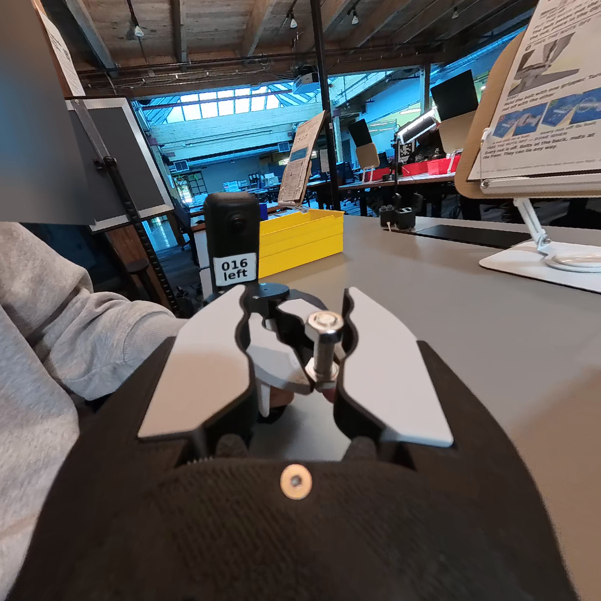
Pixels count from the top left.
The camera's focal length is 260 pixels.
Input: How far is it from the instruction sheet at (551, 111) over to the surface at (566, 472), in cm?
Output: It comes to 42.4 cm.
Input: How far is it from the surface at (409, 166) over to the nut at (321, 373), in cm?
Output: It comes to 294.3 cm.
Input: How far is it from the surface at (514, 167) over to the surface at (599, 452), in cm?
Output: It comes to 36.4 cm.
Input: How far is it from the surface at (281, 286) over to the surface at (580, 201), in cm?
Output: It comes to 221.4 cm.
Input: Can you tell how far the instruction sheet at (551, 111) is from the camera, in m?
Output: It's 0.341 m away.
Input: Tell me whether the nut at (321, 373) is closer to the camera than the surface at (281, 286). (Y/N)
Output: Y
